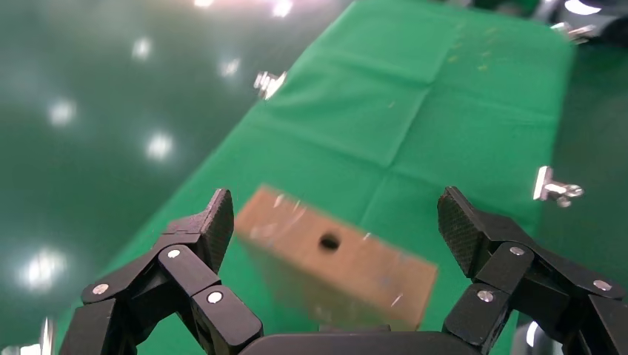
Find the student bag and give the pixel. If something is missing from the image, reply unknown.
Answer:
unknown
The spot at pixel column 314, row 245 — depth? No need to be exact.
Answer:
28 cm
closer to camera: the spot at pixel column 438, row 32 or the box at column 336, row 270? If something is missing from the image, reply unknown.
Answer:
The box at column 336, row 270
